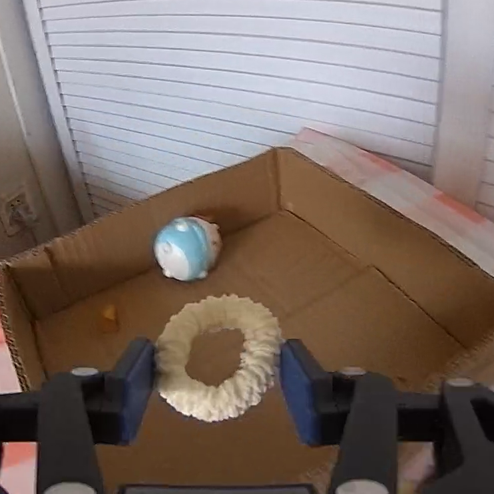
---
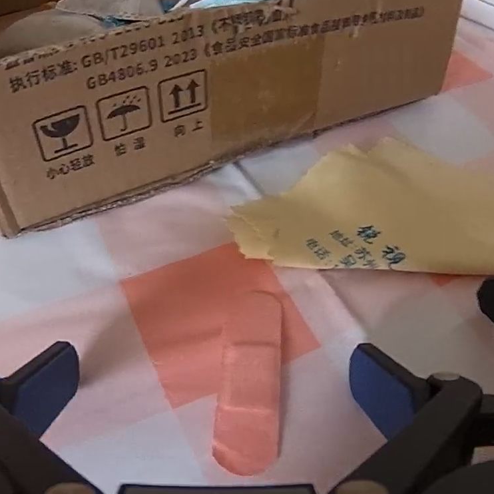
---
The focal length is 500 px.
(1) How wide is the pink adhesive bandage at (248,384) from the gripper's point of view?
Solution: Probably around 0.8 inches.
